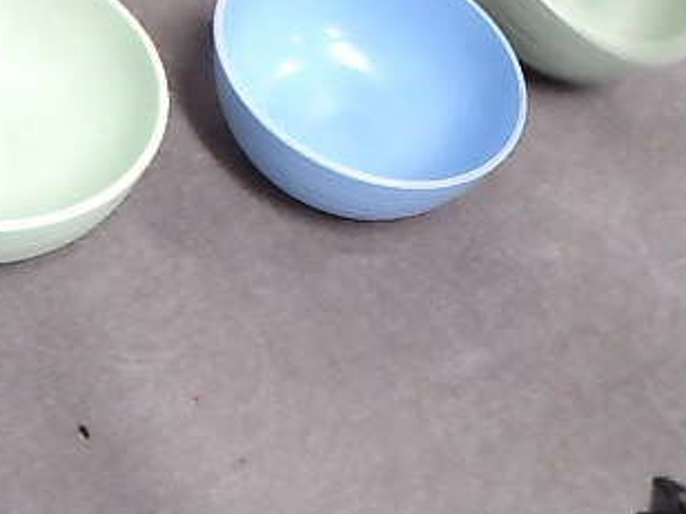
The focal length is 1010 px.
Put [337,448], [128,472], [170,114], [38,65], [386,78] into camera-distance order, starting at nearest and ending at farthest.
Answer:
[128,472], [337,448], [38,65], [170,114], [386,78]

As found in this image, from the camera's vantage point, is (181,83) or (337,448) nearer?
(337,448)

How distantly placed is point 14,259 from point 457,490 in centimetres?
18.6

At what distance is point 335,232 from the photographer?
1.449 ft

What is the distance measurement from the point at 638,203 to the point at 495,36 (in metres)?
0.12

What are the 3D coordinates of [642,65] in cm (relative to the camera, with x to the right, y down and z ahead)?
(14.8, -9.4, 51.4)

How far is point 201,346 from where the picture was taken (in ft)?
1.27

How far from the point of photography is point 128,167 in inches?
14.09

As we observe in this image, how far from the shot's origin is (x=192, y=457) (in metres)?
0.36

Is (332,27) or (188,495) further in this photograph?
(332,27)

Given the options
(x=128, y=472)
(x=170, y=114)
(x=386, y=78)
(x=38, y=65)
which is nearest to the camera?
(x=128, y=472)

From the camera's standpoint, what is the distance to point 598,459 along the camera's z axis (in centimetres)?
41.5

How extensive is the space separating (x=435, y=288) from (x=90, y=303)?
0.488 feet

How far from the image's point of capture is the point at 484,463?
0.40 meters

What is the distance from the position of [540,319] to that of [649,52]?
158mm

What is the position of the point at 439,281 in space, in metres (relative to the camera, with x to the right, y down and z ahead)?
(0.042, 0.011, 0.444)

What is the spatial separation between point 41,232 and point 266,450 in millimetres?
113

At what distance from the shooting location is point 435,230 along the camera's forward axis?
460 millimetres

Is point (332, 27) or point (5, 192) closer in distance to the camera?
point (5, 192)

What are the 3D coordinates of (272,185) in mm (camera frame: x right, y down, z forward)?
(-31, -31, 446)

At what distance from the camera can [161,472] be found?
0.35 m

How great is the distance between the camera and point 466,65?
466 mm

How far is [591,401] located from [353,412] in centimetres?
10.9
